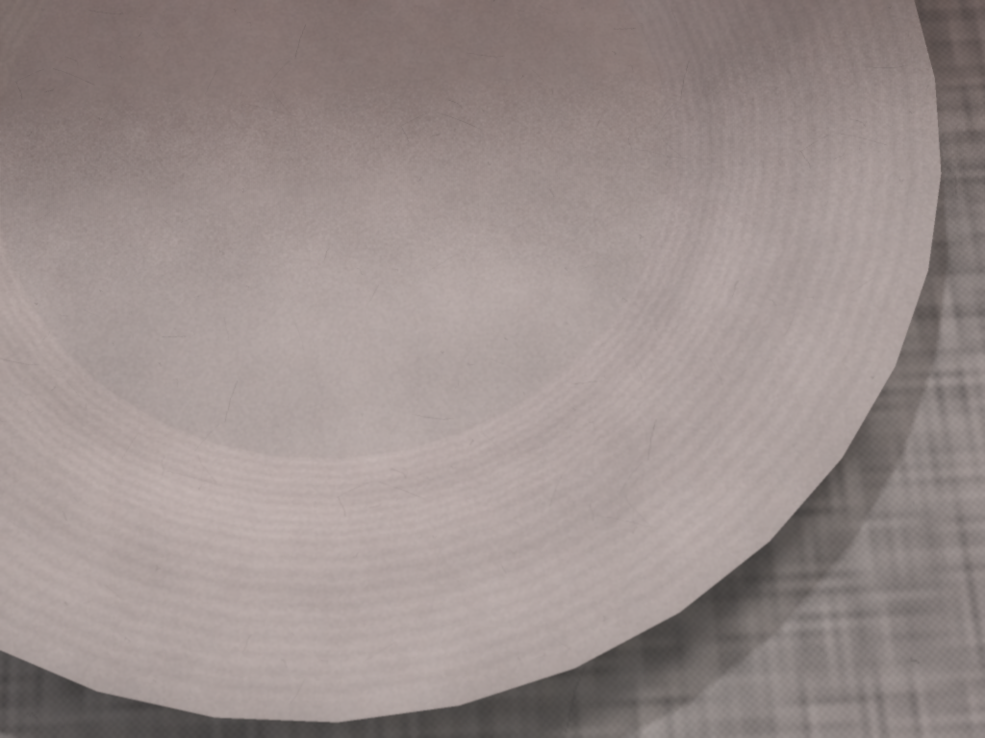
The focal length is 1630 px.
Q: How far is it from the surface at [329, 278] over to the surface at [828, 616]? Use centimetres. Answer in JSON.
A: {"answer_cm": 10.6}
Q: Does the surface at [113, 572] lie beyond 50 cm of the camera? Answer in JSON.
A: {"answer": false}
Q: What's the distance from my viewpoint to the surface at [329, 278]? Use centimetres. Answer in JSON.
A: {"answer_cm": 29.4}
Q: From the surface at [167, 56], how far is the surface at [431, 210]? Use centimetres. Answer in JSON.
A: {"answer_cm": 6.0}
